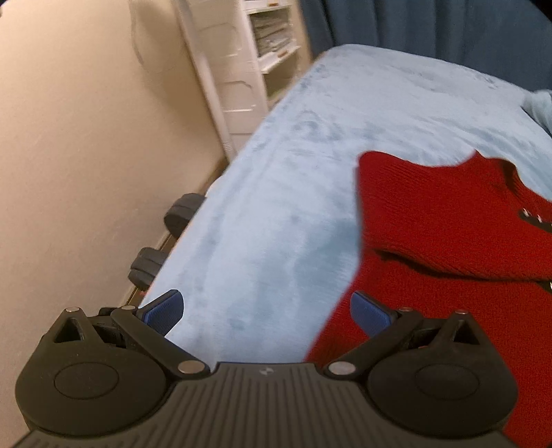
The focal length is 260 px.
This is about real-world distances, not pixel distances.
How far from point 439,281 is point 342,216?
0.466 ft

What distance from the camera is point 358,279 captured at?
242 millimetres

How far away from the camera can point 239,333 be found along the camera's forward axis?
0.239 m

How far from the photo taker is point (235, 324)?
246 millimetres

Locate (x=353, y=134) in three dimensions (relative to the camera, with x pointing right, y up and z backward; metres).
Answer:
(0.153, 0.173, -0.426)

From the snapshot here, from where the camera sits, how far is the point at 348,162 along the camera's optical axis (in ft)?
1.232

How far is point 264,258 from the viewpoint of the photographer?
292 mm

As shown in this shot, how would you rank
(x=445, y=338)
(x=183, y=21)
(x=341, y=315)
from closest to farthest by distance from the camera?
(x=445, y=338)
(x=341, y=315)
(x=183, y=21)

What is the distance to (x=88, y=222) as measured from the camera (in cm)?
57.1

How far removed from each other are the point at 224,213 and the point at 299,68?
1077 millimetres

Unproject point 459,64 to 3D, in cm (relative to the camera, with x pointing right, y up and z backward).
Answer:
(84.7, 74.0, -72.4)

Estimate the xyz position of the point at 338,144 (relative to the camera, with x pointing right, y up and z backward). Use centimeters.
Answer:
(11.8, 14.6, -40.9)

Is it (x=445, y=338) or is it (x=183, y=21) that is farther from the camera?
(x=183, y=21)

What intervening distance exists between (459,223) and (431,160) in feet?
0.543

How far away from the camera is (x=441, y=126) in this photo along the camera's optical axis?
16.74 inches

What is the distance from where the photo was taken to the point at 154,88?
2.180 feet

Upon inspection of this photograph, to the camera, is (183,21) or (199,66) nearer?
(183,21)

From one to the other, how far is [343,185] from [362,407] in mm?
327

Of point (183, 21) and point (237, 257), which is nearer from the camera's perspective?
point (237, 257)

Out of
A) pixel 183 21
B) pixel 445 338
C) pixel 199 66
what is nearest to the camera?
pixel 445 338

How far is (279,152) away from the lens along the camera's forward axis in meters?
0.417

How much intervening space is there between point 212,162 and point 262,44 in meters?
0.526

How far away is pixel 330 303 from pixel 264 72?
0.805 meters
